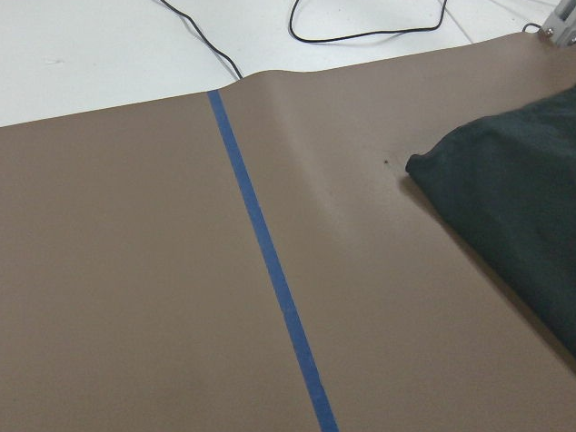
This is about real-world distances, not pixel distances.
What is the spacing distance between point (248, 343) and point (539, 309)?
0.665 feet

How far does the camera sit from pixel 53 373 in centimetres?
25.5

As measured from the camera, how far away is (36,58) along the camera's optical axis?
1.712ft

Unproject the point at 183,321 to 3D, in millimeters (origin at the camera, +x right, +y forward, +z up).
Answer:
(-68, 277, -70)

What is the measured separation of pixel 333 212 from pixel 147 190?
0.473 ft

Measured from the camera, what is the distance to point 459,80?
417 millimetres

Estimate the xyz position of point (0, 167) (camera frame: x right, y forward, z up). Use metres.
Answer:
(-0.219, 0.321, 0.037)

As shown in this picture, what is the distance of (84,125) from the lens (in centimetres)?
34.7

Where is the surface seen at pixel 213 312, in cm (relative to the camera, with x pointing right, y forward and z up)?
(-5.0, 28.2, -6.5)

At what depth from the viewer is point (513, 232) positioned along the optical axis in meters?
0.319

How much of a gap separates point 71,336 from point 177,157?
0.497ft

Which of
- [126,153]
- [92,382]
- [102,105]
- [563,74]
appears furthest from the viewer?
[102,105]

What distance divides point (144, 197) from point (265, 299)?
12.1 centimetres

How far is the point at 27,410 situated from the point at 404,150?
12.96 inches

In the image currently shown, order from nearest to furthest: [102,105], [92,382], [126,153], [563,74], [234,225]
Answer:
[92,382], [234,225], [126,153], [563,74], [102,105]

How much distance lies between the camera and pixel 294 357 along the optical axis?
273 mm

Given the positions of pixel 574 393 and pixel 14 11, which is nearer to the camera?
pixel 574 393

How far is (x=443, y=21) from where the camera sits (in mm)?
639

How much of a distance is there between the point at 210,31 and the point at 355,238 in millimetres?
406

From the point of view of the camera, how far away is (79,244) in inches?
11.71

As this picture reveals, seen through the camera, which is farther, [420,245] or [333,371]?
[420,245]

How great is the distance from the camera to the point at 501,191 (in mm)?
337

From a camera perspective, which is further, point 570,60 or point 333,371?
point 570,60
